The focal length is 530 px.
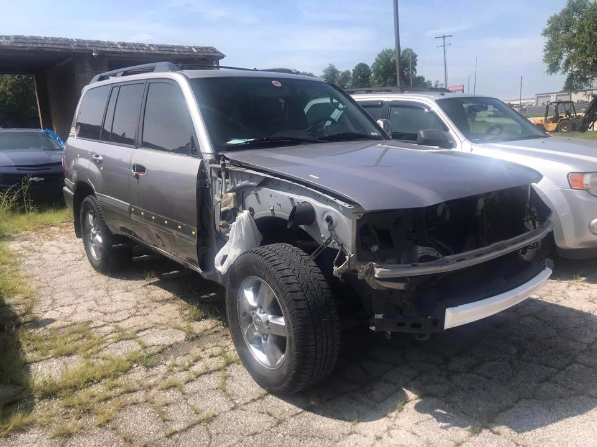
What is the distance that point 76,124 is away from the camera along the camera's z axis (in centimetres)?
602

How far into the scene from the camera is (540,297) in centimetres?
461

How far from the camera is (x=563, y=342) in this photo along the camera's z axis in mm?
3740

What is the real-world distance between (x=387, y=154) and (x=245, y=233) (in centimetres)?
110

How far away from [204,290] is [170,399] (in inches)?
74.6

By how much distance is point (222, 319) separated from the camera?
14.2 feet

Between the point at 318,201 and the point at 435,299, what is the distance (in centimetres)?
81

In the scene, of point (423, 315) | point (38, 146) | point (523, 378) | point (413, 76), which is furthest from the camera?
point (413, 76)

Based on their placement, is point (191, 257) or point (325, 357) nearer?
point (325, 357)

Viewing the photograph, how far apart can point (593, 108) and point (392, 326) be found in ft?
106

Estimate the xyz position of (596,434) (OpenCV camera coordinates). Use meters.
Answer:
(1.50, 1.07, 2.69)

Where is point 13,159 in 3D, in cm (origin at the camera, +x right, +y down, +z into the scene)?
(-523, -117, 978)

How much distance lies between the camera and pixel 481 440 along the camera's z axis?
2.68m

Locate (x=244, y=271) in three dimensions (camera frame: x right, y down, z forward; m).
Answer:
(-0.32, 0.29, 3.19)

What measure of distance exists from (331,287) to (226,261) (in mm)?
688

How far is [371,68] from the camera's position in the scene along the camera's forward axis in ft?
229

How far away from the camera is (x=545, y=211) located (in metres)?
3.66

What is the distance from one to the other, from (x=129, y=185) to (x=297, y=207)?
2216mm

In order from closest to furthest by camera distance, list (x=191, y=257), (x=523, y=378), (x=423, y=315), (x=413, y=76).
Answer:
1. (x=423, y=315)
2. (x=523, y=378)
3. (x=191, y=257)
4. (x=413, y=76)

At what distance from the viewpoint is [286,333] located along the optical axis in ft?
9.74

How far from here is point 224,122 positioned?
3.91m

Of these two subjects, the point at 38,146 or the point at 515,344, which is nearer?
the point at 515,344
